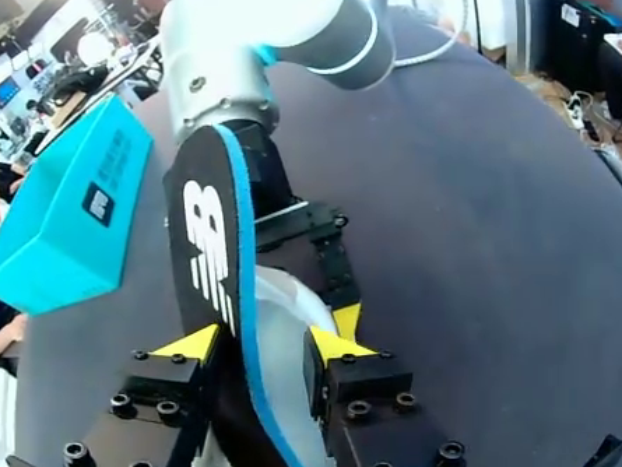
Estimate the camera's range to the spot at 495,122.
approximately 11.8 inches

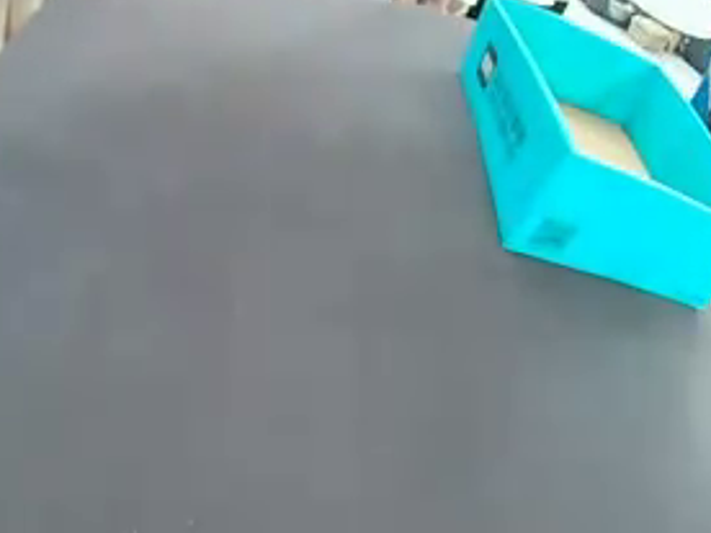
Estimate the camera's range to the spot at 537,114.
approximately 20.0 inches

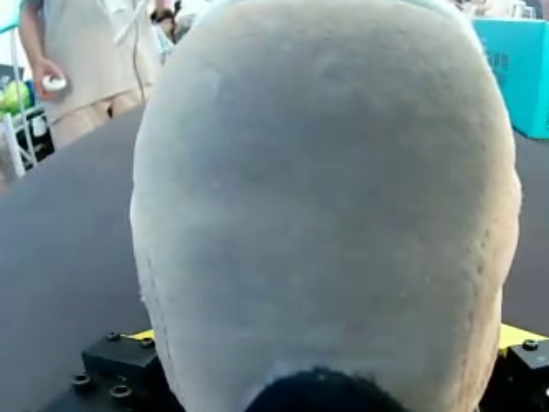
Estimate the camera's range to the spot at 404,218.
approximately 1.8 inches

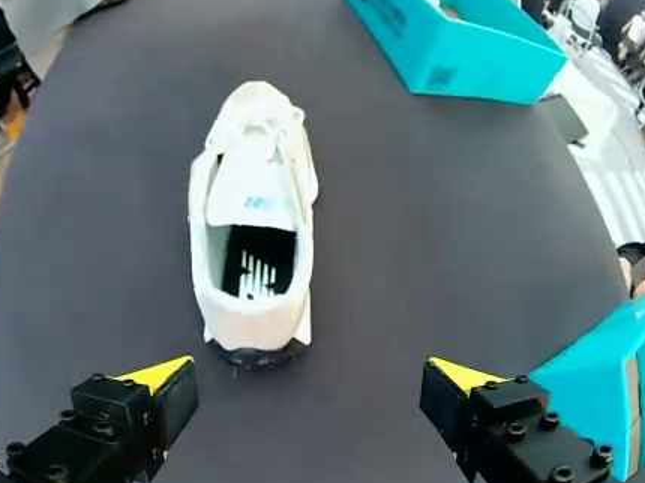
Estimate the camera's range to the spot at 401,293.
approximately 12.0 inches

